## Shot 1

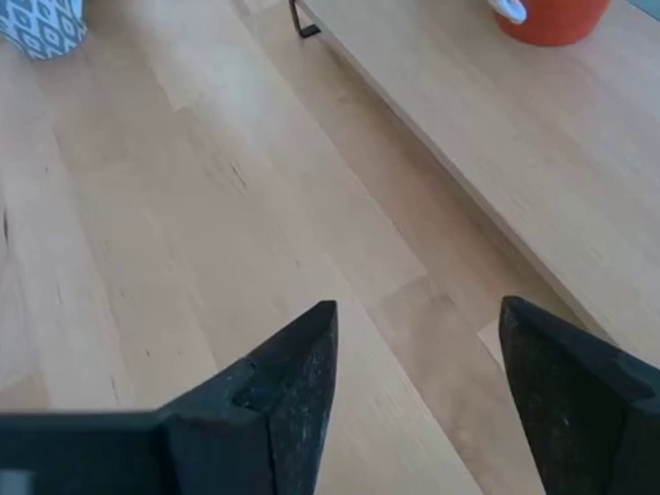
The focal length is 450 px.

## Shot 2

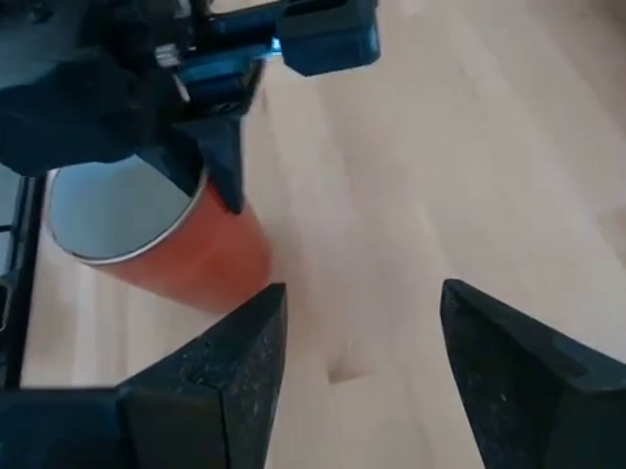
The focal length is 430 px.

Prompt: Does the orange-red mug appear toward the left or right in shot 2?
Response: left

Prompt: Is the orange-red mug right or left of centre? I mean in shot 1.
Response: right

